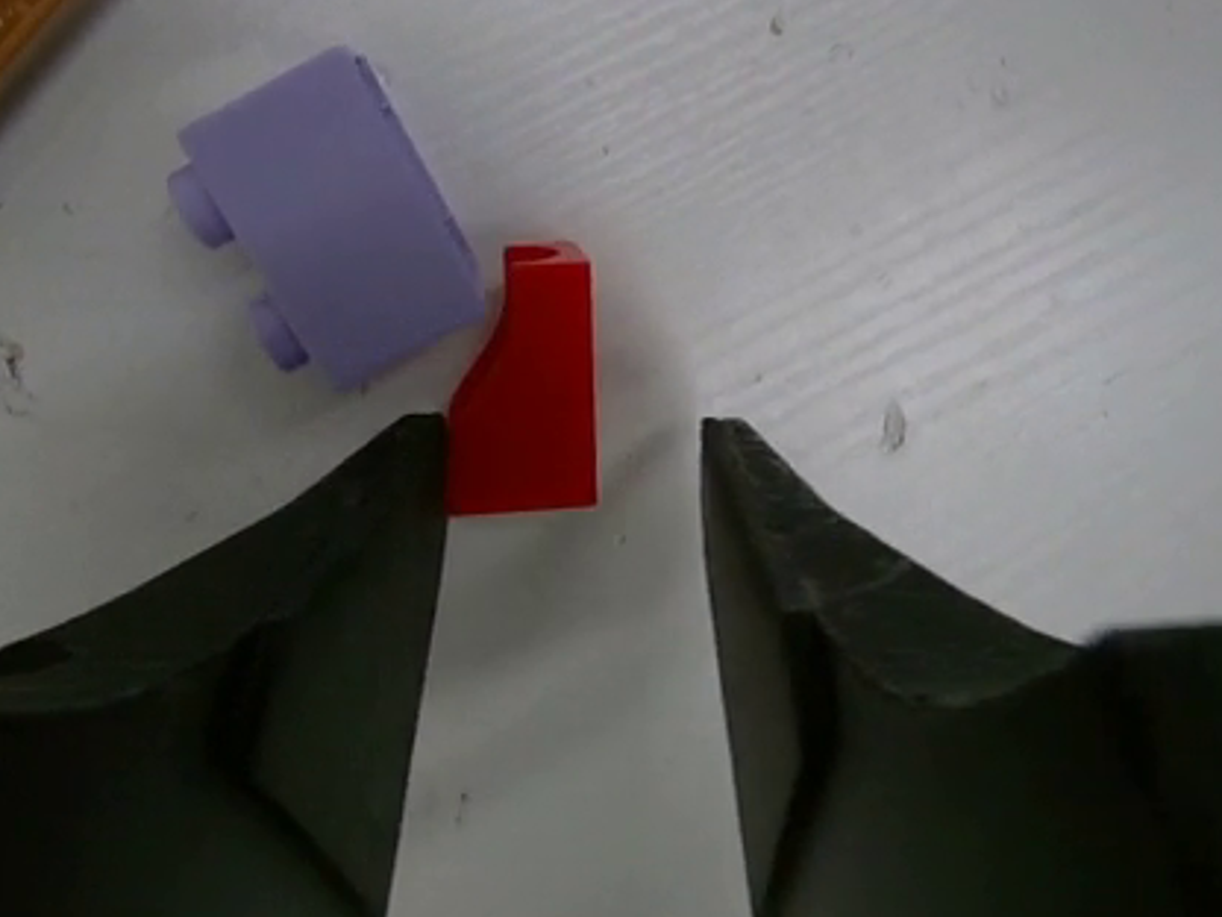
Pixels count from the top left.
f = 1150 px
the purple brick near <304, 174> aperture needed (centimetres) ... 2
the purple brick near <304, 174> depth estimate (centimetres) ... 12
